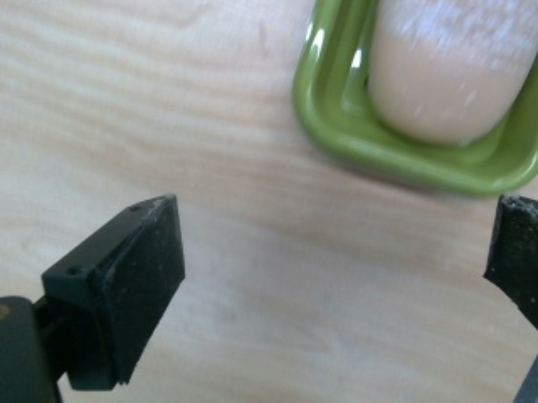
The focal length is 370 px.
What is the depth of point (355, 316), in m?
0.176
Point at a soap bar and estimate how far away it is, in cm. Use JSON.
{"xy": [456, 46], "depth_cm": 11.8}
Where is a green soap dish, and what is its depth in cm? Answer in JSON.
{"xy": [488, 167], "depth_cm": 13.5}
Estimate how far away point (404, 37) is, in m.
0.119
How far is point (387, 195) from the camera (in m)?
0.160
